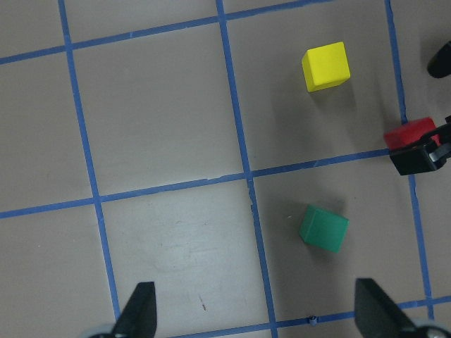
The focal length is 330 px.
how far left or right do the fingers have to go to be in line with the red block Right: 22.8 cm
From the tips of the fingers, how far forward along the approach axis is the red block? 28.3 cm
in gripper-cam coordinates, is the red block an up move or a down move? Up
